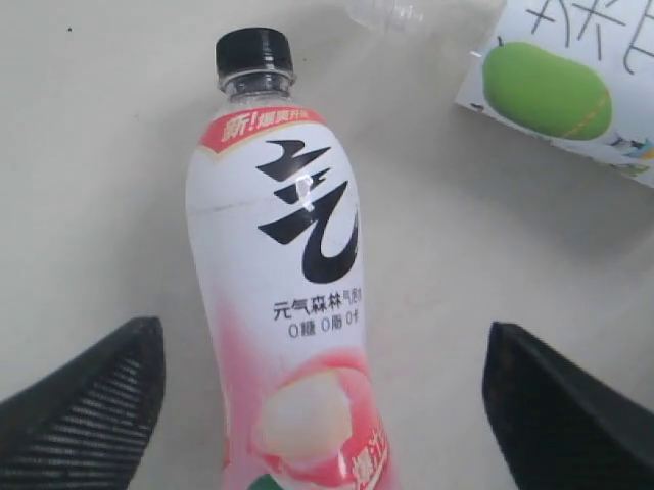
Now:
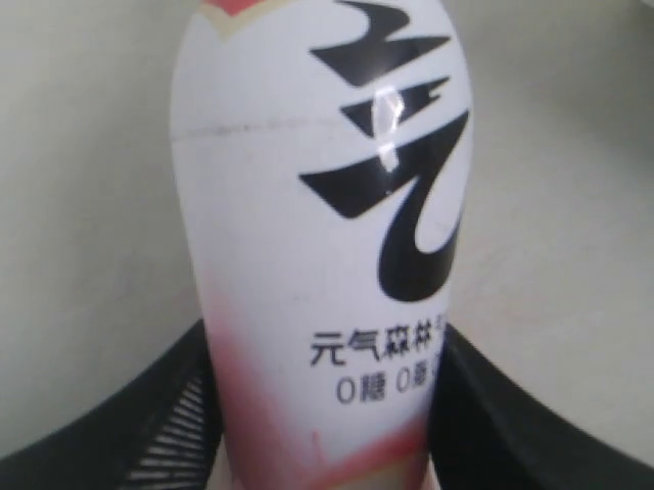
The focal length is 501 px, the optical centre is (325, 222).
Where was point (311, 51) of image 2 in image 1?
[256, 167]
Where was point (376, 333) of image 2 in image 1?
[306, 300]
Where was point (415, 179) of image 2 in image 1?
[317, 220]
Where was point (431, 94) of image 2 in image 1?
[320, 178]
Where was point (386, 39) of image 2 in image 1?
[293, 156]
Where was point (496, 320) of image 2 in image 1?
[407, 306]
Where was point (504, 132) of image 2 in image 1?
[394, 187]
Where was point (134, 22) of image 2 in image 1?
[162, 149]
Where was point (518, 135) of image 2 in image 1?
[403, 188]
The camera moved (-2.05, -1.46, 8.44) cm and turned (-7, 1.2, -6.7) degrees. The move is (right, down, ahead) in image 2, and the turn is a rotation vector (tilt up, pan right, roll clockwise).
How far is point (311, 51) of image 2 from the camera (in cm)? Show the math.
Match in image 1: (256, 167)
Lens distortion: small
With the camera's turn undone = (256, 167) rotated by (7, -1.2, 6.7) degrees = (254, 95)
Parallax in x = 254 - 311 = -57 px
Pixels from centre = 254 - 325 = -71 px
Depth = (focal length × move right - pixels from centre × move ahead) / parallax = (501 × (-2.05) - (-71) × 8.44) / (-57) = (-1027.05 - (-599.24)) / (-57) = -427.81 / (-57) = 7.5 cm
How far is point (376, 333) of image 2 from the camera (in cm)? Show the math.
Match in image 1: (306, 300)
Lens distortion: small
With the camera's turn undone = (306, 300) rotated by (7, -1.2, 6.7) degrees = (290, 235)
Parallax in y = 235 - 333 = -98 px
Pixels from centre = 235 - 222 = 13 px
Depth = (focal length × move down - pixels from centre × move ahead) / parallax = (501 × (-1.46) - 13 × 8.44) / (-98) = (-731.46 - 109.72) / (-98) = -841.18 / (-98) = 8.6 cm
